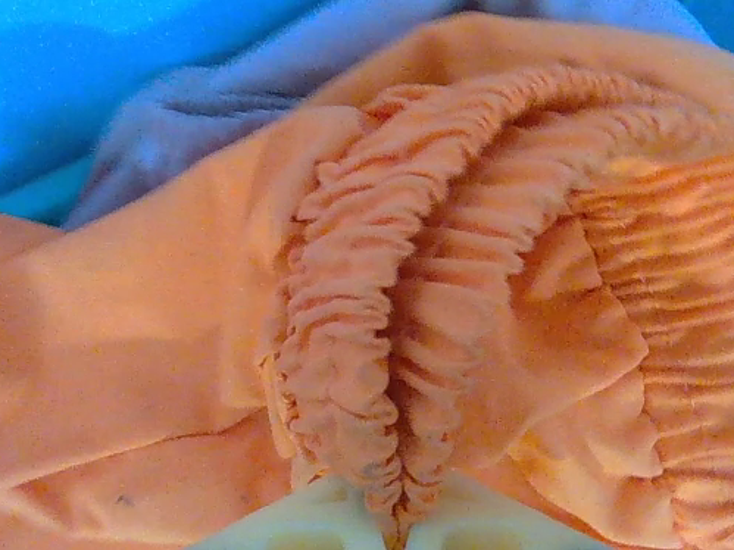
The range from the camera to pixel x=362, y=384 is 7.7 cm.
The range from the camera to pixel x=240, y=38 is 19.0 cm.
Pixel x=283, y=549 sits 7.1 cm from the camera.
